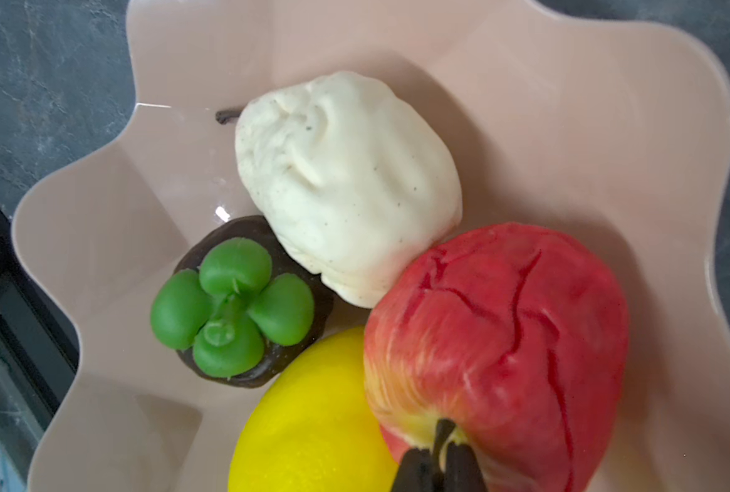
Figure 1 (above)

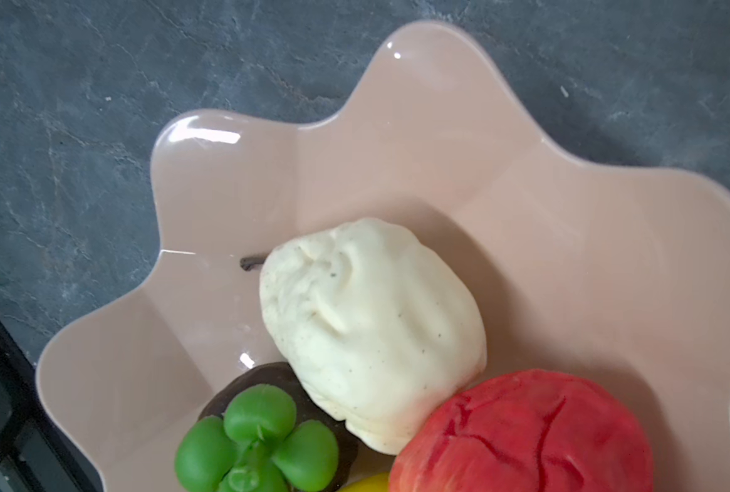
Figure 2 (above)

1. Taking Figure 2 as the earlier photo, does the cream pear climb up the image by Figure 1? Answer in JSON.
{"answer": "yes"}
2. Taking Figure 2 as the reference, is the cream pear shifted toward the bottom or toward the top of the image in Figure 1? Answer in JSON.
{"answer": "toward the top"}
